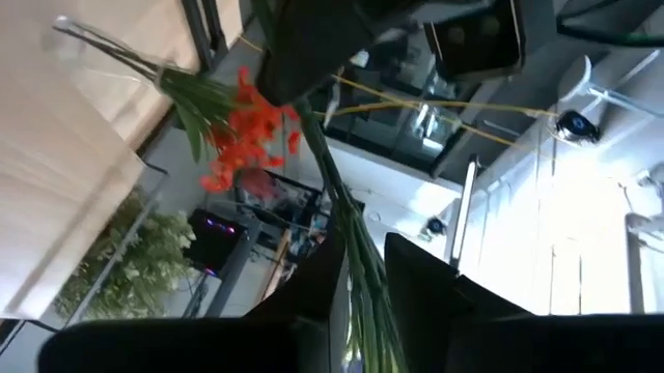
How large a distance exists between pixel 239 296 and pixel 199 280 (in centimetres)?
39.8

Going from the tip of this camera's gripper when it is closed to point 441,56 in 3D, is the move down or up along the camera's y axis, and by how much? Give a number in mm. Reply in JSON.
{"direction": "up", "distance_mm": 89}

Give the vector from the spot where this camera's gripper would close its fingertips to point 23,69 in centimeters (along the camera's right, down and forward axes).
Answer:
(-24.5, -10.6, 13.8)

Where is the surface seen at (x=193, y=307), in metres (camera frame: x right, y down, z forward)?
(-1.314, 1.087, 3.020)

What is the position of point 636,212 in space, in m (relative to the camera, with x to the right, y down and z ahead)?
(2.227, 0.194, 2.490)

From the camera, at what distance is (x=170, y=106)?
0.682 m

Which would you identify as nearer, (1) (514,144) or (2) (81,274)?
(2) (81,274)

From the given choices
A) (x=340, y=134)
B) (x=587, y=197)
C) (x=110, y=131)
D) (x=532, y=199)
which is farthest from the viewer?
(x=340, y=134)

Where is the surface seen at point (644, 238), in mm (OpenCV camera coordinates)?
(2179, 370, 2371)

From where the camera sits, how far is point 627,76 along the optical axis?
9.626 feet

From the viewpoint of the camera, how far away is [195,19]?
2.107 feet

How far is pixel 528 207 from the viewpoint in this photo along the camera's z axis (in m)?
3.604

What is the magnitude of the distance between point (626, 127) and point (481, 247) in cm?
193.3

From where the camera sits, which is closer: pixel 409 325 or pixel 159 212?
pixel 409 325

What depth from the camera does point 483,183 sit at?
14.964 feet

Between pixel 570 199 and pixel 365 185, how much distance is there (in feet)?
10.399

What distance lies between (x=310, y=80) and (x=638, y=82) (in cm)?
382.2

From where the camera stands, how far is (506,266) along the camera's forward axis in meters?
3.581

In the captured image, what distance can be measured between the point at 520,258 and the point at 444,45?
12.559ft

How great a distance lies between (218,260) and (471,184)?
2.580 meters

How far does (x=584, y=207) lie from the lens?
2929 millimetres

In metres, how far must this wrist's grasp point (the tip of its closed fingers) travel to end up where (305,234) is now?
3.563

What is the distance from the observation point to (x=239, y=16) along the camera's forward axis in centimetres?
79.7

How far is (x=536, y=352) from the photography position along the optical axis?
3.8 centimetres

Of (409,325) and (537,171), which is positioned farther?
(537,171)

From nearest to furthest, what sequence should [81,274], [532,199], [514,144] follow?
1. [81,274]
2. [532,199]
3. [514,144]

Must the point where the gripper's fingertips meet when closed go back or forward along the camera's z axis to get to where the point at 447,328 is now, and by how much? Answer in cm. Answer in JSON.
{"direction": "back", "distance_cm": 4.8}
